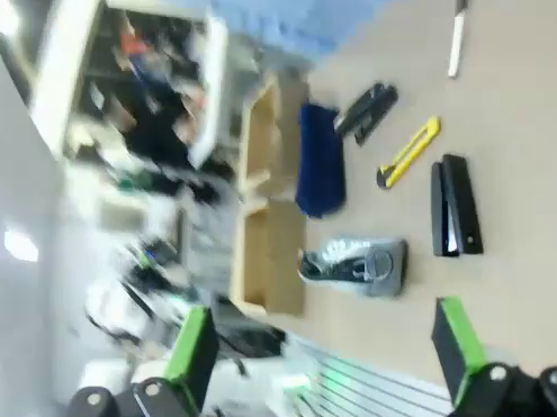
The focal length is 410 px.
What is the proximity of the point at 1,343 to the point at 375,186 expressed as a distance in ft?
13.09

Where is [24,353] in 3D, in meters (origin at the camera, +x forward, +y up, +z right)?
(3.765, -1.628, -2.885)

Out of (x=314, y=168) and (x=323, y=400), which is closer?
(x=314, y=168)

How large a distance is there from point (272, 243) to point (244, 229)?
193 mm

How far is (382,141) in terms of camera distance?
2.048 ft

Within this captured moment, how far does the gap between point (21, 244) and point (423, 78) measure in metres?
4.54

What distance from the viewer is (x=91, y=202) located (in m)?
5.54

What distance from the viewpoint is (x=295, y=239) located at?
33.93 inches

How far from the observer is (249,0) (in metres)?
0.73

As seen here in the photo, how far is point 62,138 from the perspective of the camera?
505.1 cm

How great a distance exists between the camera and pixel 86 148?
5212 mm

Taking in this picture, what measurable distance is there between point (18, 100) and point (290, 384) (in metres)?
3.79

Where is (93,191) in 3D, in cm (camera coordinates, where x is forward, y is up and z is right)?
(555.9, 24.1, -271.3)

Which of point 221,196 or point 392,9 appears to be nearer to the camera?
point 392,9

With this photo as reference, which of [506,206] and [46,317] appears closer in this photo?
[506,206]

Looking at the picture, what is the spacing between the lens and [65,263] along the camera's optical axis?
17.449ft

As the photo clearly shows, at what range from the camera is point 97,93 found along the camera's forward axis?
5.31m

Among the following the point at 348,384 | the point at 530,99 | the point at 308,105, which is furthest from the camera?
the point at 348,384

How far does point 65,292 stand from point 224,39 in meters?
4.74

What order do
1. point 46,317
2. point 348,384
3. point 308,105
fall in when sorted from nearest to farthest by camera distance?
point 308,105
point 348,384
point 46,317

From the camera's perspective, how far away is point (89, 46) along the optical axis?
4938 millimetres

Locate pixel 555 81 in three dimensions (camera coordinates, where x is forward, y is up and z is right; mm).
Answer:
(332, 130, 280)

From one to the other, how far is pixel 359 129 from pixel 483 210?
0.29m
